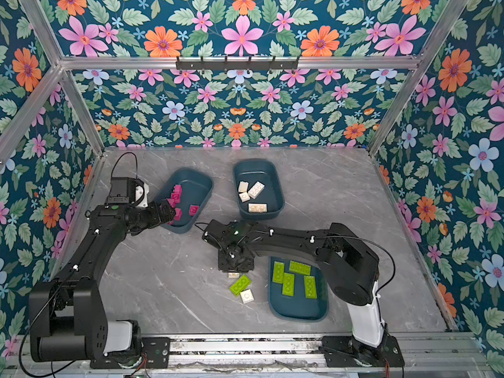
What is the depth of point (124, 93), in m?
1.049
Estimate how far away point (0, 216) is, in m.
0.737
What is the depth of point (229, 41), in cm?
89.8
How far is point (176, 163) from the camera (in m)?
1.174
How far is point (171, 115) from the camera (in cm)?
113.1
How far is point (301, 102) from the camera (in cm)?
109.0
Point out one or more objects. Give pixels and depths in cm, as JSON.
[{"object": "green long brick", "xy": [279, 271], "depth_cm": 88.4}, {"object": "green long brick", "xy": [288, 282], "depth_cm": 86.1}, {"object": "green long brick", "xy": [243, 281], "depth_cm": 87.0}, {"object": "black bracket on rail", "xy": [226, 66], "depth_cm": 93.3}, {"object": "white small brick", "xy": [246, 296], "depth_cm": 83.7}]
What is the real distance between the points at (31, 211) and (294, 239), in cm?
77.0
